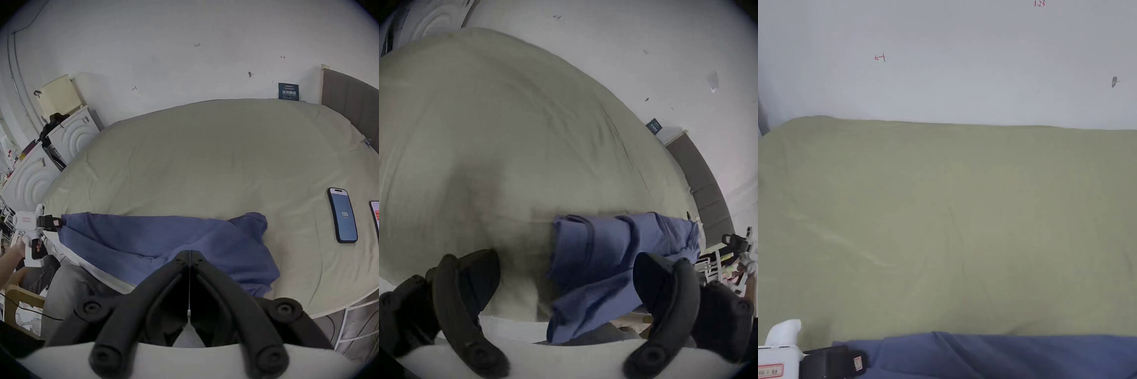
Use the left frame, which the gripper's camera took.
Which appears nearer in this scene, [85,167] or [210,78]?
[85,167]

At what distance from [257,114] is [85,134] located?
1.54 meters

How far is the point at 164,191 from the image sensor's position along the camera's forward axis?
38.5 cm

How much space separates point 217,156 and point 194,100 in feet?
2.83

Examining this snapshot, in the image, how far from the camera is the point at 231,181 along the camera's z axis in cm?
35.0

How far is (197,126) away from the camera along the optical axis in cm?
62.0

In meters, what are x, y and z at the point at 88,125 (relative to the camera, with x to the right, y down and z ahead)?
(-1.086, -0.681, 1.150)

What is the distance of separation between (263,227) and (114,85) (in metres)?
1.58

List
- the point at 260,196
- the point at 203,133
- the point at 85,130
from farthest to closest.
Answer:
the point at 85,130, the point at 203,133, the point at 260,196

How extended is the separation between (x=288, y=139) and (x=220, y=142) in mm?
261

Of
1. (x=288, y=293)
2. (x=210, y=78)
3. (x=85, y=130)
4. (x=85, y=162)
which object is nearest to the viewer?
(x=288, y=293)

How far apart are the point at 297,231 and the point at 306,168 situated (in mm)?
210

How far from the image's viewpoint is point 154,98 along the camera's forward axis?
1059 mm

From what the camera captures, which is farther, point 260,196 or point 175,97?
point 175,97

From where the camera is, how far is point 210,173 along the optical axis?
15.27 inches

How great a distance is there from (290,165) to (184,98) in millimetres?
1026

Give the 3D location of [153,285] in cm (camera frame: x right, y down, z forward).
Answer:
(-1.9, 5.1, 6.2)

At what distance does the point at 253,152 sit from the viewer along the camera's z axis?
0.40m

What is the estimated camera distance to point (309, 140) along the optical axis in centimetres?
37.4

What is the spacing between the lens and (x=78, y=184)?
1.890 feet

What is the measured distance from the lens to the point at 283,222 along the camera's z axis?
0.803 feet

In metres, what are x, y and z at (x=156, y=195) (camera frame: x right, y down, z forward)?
(-0.090, 0.017, 0.382)

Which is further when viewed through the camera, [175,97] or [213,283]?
[175,97]
